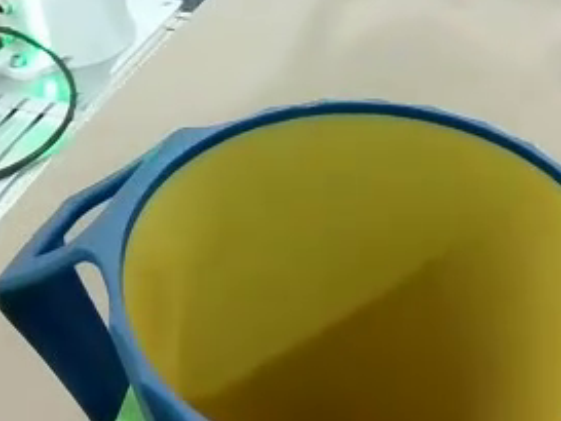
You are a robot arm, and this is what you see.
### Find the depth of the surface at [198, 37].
About 47.2cm

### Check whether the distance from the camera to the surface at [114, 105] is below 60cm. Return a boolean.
True

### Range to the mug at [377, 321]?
About 14.9cm

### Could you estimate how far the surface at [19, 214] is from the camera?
About 34.0cm

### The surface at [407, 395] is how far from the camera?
About 15.6cm

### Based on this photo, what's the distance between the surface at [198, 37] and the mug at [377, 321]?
About 35.8cm

